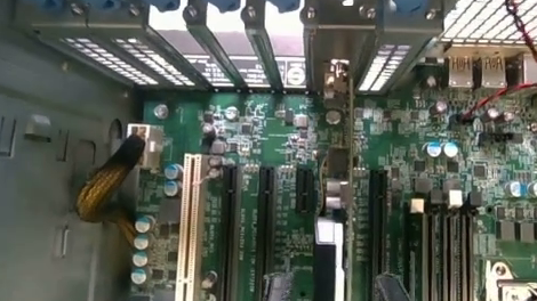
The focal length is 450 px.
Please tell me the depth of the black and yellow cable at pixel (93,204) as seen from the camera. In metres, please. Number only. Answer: 0.191
